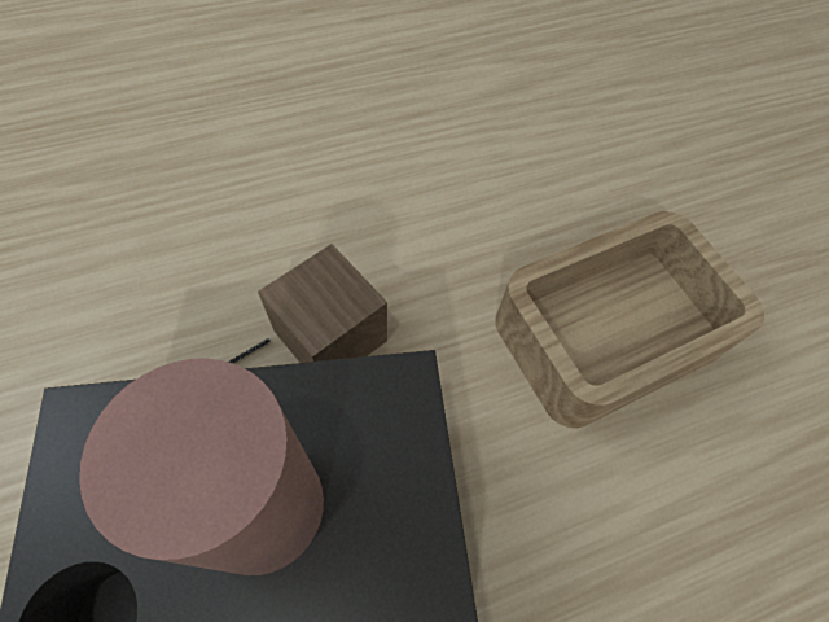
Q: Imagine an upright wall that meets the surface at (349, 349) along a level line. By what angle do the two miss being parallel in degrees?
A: 0 degrees
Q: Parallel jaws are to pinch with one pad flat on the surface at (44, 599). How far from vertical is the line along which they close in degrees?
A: 90 degrees
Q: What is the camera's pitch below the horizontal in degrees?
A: 62 degrees
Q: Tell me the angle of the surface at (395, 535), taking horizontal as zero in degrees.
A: 0 degrees
